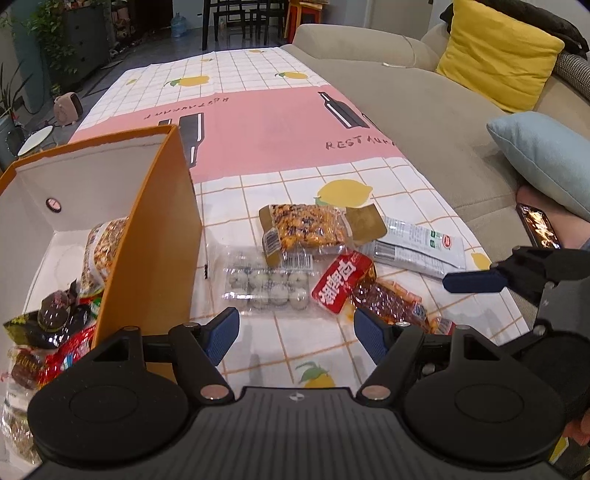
[request] Is the white pack at (x=417, y=246) farther from the camera than the dark reddish pack at (x=391, y=301), or is it the other way around?
[reply] the white pack
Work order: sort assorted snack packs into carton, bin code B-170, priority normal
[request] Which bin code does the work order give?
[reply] B-170
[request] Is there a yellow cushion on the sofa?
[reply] Yes, there is.
[request] Estimate how far from the lens the red pack at (x=343, y=281) is. (in centimeters)
[reply] about 22.4 centimeters
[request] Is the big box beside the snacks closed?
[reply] No, it's open.
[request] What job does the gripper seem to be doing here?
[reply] It seems to be moving packaged items between the table and an open box.
[request] Which is at less depth: the orange-brown pack at (x=306, y=225) or the beige sofa at (x=424, y=111)?
[reply] the orange-brown pack
